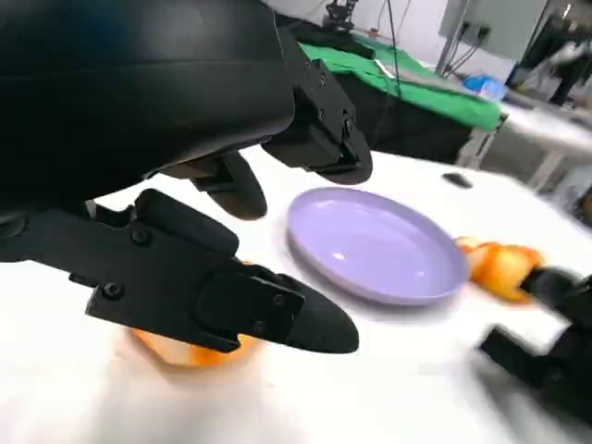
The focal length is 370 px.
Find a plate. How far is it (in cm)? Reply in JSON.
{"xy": [379, 249], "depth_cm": 41.6}
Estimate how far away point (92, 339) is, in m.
0.241
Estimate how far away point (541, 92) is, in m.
2.237
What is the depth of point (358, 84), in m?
0.897
